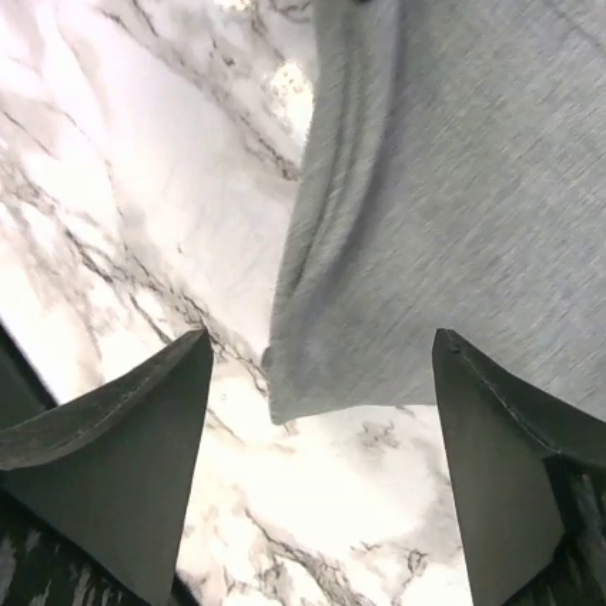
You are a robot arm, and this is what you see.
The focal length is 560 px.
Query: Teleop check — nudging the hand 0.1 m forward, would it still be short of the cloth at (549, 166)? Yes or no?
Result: no
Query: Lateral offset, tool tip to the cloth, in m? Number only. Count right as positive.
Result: 0.074
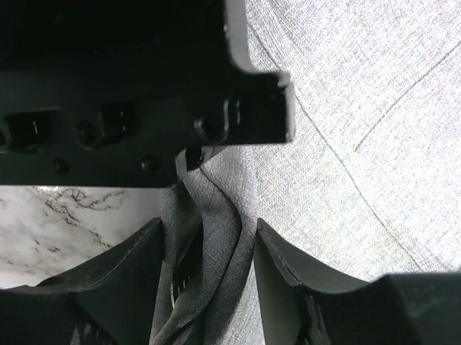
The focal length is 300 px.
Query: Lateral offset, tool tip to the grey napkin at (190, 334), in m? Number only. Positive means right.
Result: -0.007
